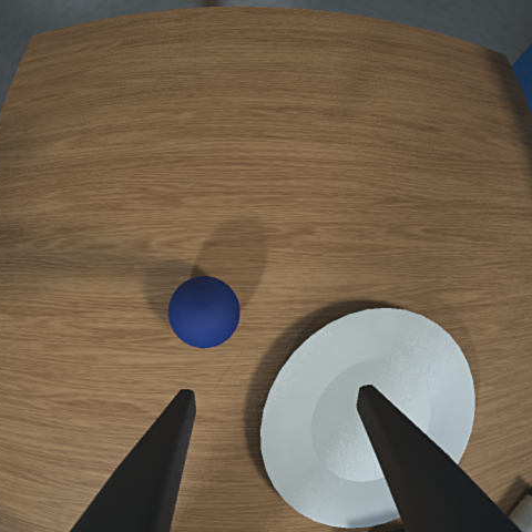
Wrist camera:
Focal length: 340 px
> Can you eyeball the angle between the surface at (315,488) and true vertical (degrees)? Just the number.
71
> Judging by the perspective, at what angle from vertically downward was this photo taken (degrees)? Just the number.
11
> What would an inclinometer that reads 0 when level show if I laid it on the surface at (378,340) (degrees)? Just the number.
20
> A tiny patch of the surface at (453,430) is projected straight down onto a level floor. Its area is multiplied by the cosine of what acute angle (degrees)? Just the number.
19
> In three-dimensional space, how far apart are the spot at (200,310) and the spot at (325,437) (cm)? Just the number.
16
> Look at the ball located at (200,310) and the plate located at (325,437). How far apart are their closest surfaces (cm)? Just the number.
5
